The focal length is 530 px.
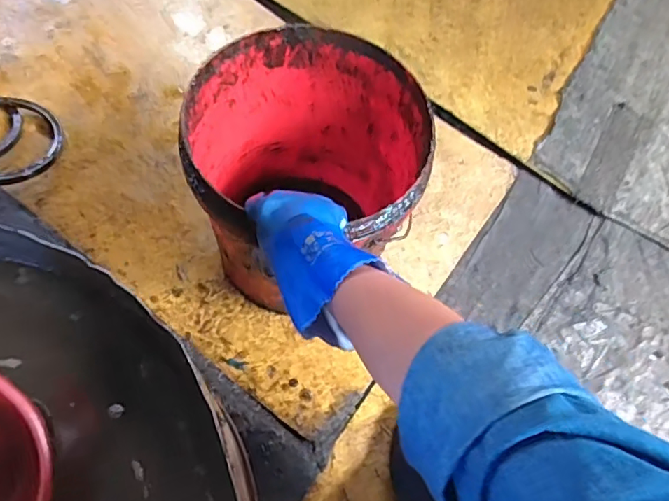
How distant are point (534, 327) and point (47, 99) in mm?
984

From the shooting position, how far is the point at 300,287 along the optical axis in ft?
1.499

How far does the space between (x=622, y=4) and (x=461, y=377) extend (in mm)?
1324

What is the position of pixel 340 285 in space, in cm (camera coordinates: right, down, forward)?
(0.5, 2.9, 42.9)

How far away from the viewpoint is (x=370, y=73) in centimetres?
72.5

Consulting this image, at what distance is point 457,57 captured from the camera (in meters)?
1.127

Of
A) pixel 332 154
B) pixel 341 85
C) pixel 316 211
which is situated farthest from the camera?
pixel 332 154

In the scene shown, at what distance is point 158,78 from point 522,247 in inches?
30.39

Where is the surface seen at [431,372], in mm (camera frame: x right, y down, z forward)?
(57, 72, 307)

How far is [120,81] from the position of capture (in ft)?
3.409

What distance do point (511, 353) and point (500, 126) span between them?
85.2 cm

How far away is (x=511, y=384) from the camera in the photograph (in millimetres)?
275

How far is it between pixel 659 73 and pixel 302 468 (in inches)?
43.09

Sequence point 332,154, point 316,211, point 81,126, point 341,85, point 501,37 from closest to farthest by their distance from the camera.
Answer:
point 316,211
point 341,85
point 332,154
point 81,126
point 501,37

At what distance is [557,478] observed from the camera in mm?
232

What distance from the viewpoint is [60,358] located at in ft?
1.612

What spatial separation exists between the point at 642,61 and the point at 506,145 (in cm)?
41.7

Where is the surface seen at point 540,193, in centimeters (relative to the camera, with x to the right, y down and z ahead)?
(39.0, -10.8, 99.4)

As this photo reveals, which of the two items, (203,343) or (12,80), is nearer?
(203,343)

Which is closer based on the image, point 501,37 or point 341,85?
point 341,85

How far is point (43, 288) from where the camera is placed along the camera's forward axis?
50.5 cm

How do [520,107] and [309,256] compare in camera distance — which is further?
[520,107]

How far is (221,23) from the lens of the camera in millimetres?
1131
